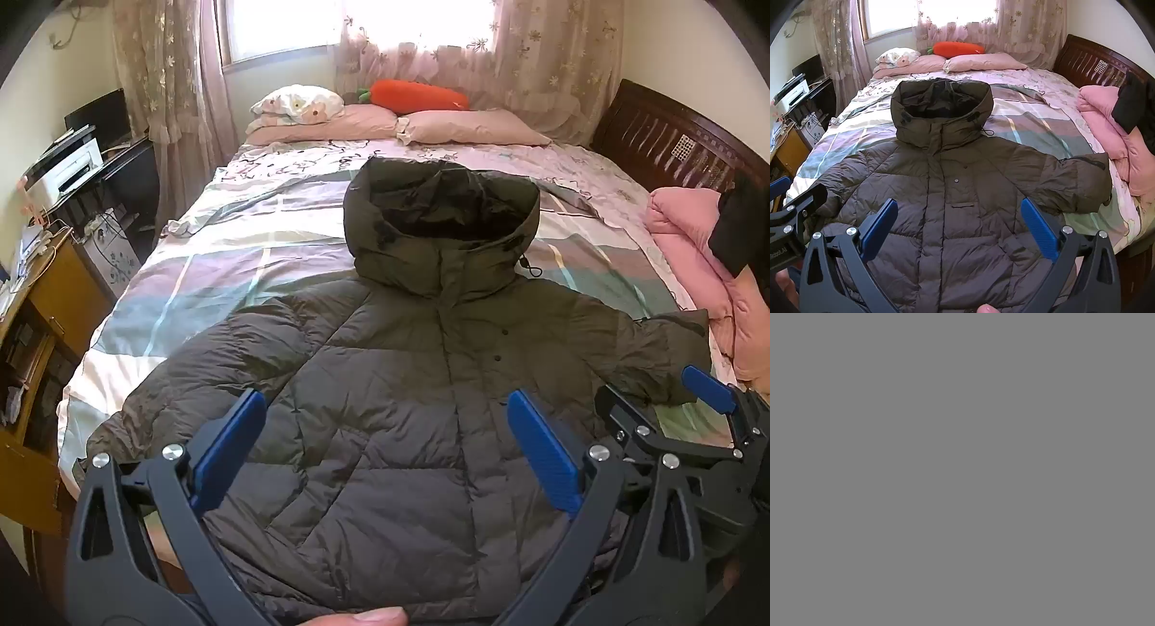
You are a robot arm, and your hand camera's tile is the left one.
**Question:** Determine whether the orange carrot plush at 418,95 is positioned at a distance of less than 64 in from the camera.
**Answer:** yes

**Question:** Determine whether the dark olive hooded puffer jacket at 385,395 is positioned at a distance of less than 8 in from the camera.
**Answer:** no

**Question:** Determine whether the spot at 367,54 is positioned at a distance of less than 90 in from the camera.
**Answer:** yes

